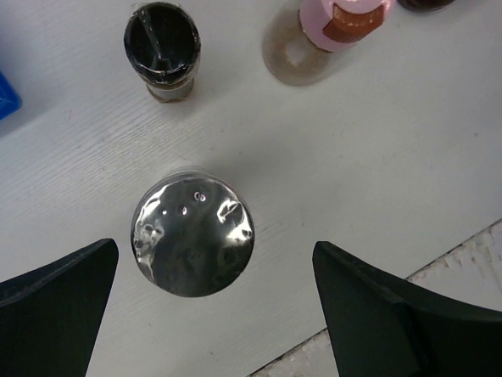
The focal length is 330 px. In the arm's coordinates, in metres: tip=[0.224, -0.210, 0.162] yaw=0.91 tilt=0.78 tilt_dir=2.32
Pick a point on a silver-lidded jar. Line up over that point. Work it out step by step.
Silver-lidded jar: pixel (192, 246)
Going straight down, the gripper lands at: (214, 247)
Offset right in the image ≈ -0.010 m
Offset up in the image ≈ 0.002 m
Image right, in the arm's axes = (cos(yaw), sin(yaw)) = (cos(0.91), sin(0.91)) = (0.614, 0.790)
Image up, in the arm's axes = (-sin(yaw), cos(yaw)) = (-0.790, 0.614)
Move = offset right × image right + offset up × image up = -0.010 × (0.614, 0.790) + 0.002 × (-0.790, 0.614) = (-0.008, -0.007) m
Target = tip + move = (0.224, -0.210) + (-0.008, -0.007) = (0.216, -0.217) m
Distance to move = √((-0.008)² + (-0.007)²) = 0.011 m
Lined up already (within 0.02 m)? 0.011 < 0.02, so yes
